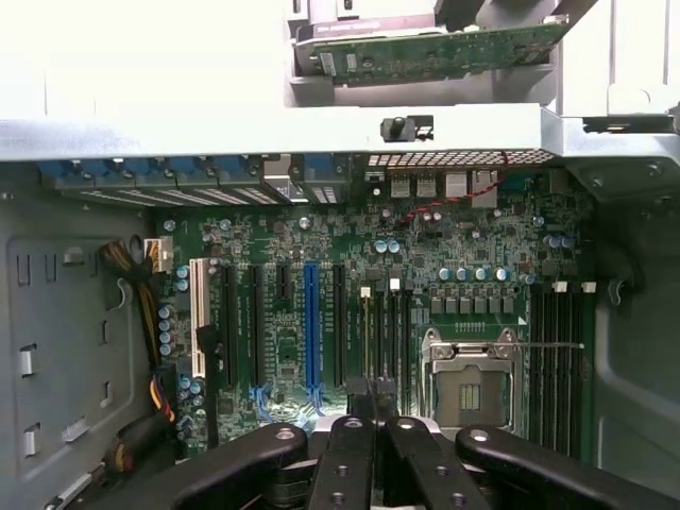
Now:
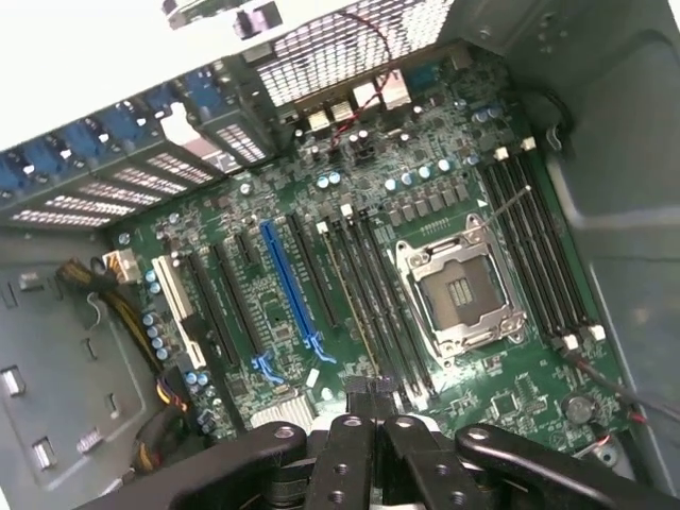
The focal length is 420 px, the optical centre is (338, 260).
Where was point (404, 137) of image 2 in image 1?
[475, 235]
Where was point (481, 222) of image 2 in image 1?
[515, 340]
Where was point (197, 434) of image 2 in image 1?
[171, 438]
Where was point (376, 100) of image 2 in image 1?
[464, 193]
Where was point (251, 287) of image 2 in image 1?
[274, 317]
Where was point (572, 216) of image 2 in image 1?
[601, 366]
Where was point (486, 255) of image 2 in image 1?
[507, 373]
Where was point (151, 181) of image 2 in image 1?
[223, 196]
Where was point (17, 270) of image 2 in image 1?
[66, 242]
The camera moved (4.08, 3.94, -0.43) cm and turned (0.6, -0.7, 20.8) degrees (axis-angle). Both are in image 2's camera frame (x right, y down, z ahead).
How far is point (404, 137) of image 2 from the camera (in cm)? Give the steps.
Same point in image 1: (475, 235)
Lens distortion: small
Corrected for the turn = (475, 235) rotated by (-0.6, 0.7, -20.8) degrees = (463, 191)
Disparity in x = 463 - 404 = 59 px
Pixels from centre = 463 - 338 = 125 px
Depth = (focal length · move right - pixels from centre · move ahead) / disparity = (420 · 4.08 - 125 · (-0.43)) / 59 = (1713.6 - (-53.75)) / 59 = 1767.35 / 59 = 30.0 cm
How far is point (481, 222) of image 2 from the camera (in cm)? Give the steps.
Same point in image 1: (515, 340)
Lens distortion: small
Corrected for the turn = (515, 340) rotated by (-0.6, 0.7, -20.8) degrees = (539, 275)
Disparity in x = 539 - 481 = 58 px
Pixels from centre = 539 - 338 = 201 px
Depth = (focal length · move right - pixels from centre · move ahead) / disparity = (420 · 4.08 - 201 · (-0.43)) / 58 = (1713.6 - (-86.43)) / 58 = 1800.03 / 58 = 31.0 cm
